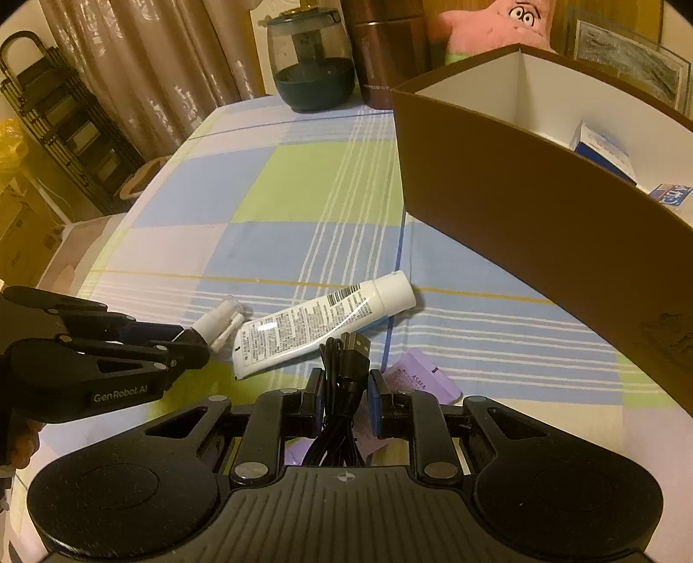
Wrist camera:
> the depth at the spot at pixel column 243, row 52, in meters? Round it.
1.06 m, roughly.
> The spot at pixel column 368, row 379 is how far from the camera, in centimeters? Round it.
It's about 13 cm away.
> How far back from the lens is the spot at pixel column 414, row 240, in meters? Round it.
The camera is 0.26 m from the spot at pixel column 414, row 240.
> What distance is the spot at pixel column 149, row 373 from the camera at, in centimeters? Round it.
14 cm, roughly.
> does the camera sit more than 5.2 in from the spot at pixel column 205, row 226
yes
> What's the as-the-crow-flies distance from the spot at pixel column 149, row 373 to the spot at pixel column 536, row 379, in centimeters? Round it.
22 cm
